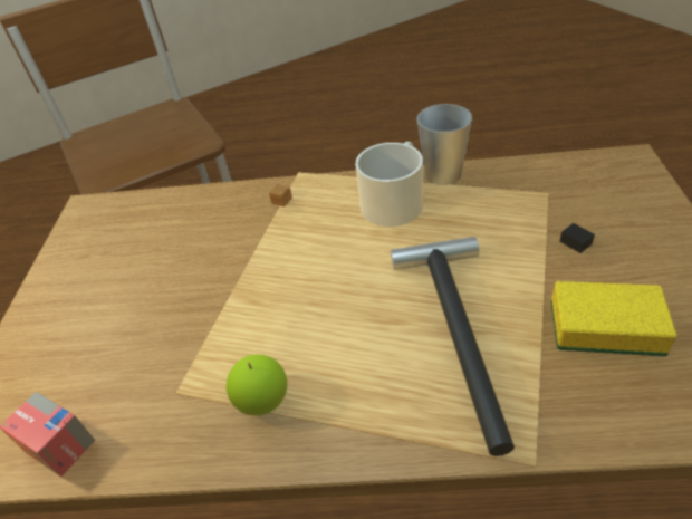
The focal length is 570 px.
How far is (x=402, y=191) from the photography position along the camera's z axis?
29.65 inches

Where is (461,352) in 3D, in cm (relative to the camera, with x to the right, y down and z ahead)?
(12.3, 9.9, 60.3)

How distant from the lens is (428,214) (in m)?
0.80

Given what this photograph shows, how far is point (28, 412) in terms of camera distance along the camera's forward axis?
570 millimetres

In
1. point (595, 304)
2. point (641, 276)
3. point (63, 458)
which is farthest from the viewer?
point (641, 276)

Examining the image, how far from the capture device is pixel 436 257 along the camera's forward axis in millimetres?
704

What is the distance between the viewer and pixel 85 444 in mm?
587

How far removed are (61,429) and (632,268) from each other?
0.66 metres

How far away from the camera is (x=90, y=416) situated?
62.0 cm

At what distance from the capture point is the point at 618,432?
1.786 feet

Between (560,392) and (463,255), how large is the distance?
21.0cm

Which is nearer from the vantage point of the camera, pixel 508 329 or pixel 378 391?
pixel 378 391

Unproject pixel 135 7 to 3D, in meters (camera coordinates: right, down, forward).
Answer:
(-0.647, -0.775, 1.744)

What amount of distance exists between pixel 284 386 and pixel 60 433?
0.22 m

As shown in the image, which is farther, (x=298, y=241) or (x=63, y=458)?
(x=298, y=241)

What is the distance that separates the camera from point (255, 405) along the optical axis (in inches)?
22.18

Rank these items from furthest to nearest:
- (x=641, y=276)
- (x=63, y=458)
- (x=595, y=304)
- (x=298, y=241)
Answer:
(x=298, y=241)
(x=641, y=276)
(x=595, y=304)
(x=63, y=458)

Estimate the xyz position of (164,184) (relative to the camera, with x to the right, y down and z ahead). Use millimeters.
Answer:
(-775, -319, 2420)

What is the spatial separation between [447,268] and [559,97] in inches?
87.48

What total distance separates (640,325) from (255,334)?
0.43 metres

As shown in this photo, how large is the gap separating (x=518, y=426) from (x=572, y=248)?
0.28m

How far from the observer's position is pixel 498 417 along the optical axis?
0.54 metres
